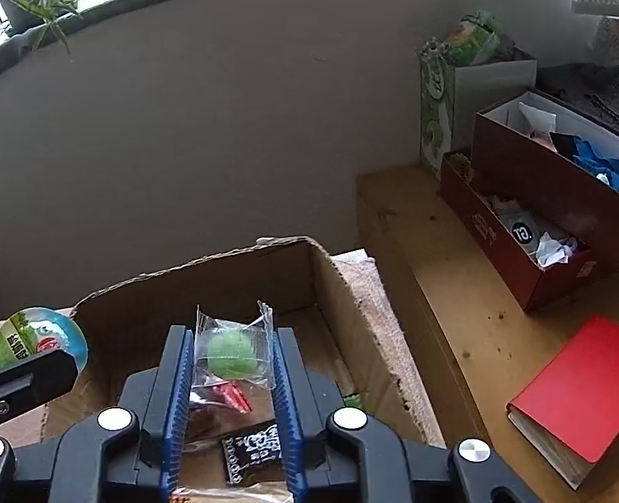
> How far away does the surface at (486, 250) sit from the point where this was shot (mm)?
628 mm
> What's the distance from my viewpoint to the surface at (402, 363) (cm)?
24.9 cm
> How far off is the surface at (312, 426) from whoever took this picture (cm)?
8.0 cm
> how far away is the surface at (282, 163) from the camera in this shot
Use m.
0.764 m
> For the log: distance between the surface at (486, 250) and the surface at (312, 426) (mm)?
619 mm
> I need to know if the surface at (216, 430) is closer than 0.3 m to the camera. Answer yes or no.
Yes
